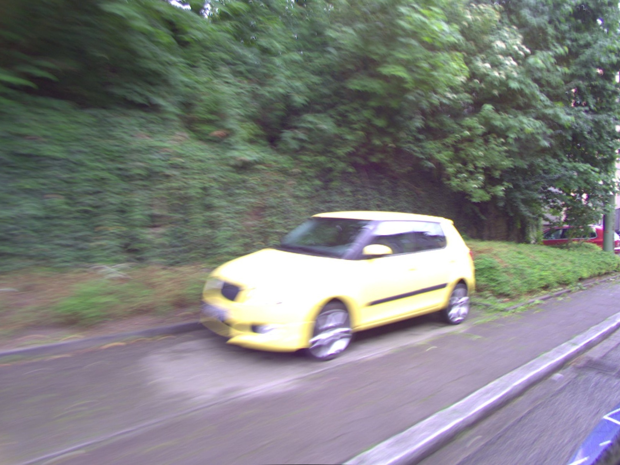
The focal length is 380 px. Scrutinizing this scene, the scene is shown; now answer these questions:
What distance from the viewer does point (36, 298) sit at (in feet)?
14.2

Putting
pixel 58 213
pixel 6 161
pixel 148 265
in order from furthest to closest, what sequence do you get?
1. pixel 148 265
2. pixel 58 213
3. pixel 6 161

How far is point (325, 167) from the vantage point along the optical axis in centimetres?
766

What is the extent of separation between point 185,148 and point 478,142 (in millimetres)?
6487

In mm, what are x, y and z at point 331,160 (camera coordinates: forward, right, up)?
(7855, 443, 1417)

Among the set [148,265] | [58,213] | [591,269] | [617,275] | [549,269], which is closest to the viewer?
[58,213]

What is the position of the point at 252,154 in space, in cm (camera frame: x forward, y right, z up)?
(667, -100, 131)

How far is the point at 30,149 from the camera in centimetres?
473

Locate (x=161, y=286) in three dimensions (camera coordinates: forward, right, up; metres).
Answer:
(5.19, -2.01, -0.70)

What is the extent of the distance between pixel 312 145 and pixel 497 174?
4784 millimetres

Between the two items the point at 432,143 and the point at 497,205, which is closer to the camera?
the point at 432,143

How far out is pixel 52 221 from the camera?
4.99 meters

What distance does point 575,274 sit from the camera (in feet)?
28.0

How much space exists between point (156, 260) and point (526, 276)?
265 inches

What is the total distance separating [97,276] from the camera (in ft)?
16.6

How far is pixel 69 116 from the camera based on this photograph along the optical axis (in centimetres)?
527

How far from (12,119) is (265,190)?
147 inches

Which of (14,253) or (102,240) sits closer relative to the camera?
(14,253)

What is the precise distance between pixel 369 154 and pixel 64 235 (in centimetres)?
603

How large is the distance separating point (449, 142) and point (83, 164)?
23.4 feet

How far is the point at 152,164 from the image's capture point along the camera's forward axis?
5.57 meters

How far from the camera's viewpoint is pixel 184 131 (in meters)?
6.31

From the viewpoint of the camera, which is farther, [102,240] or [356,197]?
[356,197]
